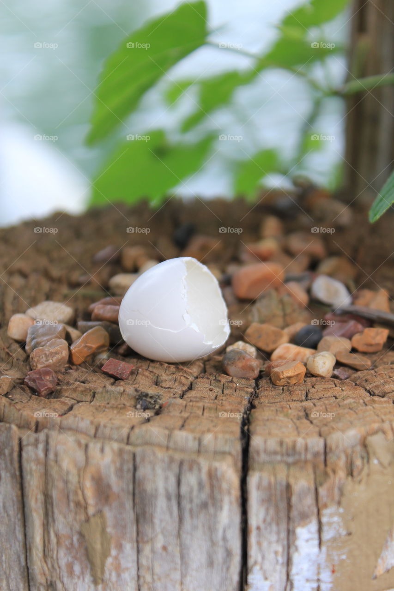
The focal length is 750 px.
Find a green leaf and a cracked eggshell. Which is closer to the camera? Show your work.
Green leaf: at (147, 169), depth: about 29.7 cm
Cracked eggshell: at (174, 312), depth: about 20.0 cm
Compare the depths: 20.0 < 29.7
Closer: cracked eggshell
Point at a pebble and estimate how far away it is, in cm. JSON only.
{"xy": [257, 280], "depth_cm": 24.1}
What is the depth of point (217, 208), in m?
0.299
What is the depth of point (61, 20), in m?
0.361
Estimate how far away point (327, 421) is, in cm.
18.2
